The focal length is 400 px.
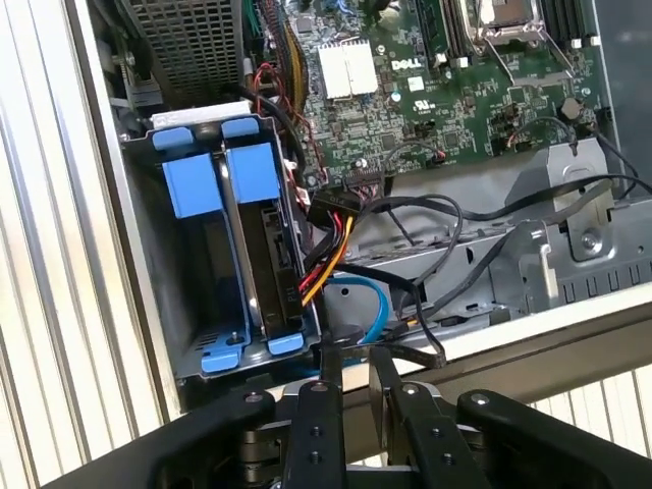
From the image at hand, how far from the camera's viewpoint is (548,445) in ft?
0.278

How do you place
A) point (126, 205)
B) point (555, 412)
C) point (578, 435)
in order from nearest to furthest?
point (578, 435) < point (126, 205) < point (555, 412)

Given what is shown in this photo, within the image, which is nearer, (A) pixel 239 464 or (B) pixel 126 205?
(A) pixel 239 464

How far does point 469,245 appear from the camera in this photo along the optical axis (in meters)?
0.273

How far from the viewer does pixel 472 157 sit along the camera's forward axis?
14.26 inches

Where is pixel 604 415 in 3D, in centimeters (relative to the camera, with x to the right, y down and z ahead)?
(28.6, 17.1, 41.0)

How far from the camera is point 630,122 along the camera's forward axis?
368mm

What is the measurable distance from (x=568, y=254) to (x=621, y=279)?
0.153 ft

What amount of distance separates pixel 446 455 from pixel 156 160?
181mm

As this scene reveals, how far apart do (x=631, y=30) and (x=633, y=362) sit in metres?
0.304

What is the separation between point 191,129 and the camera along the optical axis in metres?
0.189

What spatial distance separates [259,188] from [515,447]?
0.476 feet

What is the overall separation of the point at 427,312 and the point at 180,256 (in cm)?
16.6

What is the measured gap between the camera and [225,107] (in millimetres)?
188

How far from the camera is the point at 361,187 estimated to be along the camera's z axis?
0.338 meters

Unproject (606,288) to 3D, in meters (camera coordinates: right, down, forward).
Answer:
(0.204, 0.029, 0.291)

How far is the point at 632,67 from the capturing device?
0.356 m

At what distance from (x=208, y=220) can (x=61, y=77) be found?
0.538ft

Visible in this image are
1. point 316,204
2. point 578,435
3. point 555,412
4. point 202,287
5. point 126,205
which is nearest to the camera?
point 578,435

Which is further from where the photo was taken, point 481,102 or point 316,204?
point 481,102

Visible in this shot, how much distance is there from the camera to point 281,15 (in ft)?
0.850

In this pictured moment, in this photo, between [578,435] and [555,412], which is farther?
[555,412]

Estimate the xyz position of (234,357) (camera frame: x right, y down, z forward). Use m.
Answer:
(-0.042, 0.049, 0.184)
